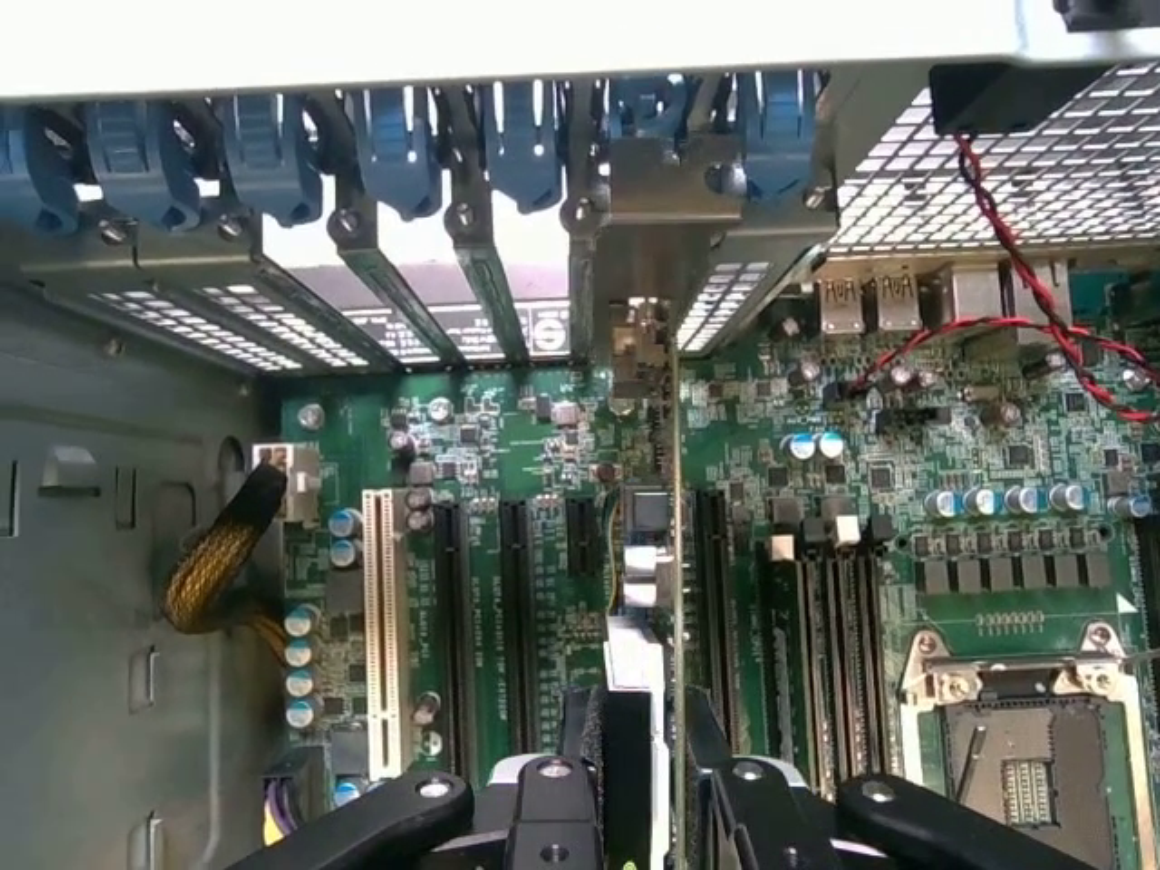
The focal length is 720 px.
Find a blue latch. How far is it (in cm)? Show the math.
Position in the image: (390, 138)
Edge pixels: (359, 159), (434, 146)
Span in the image = √((434 - 359)² + (159 - 146)²) = 76 px
Real span ≈ 1.2 cm
Distance from the camera = focal length · real span / span in the image = 720 · 1.2 / 76 = 11.4 cm
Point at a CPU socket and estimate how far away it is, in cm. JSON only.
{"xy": [1026, 763], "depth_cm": 22.2}
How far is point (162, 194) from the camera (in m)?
0.113
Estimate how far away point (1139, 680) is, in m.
0.225
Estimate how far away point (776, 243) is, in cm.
12.9
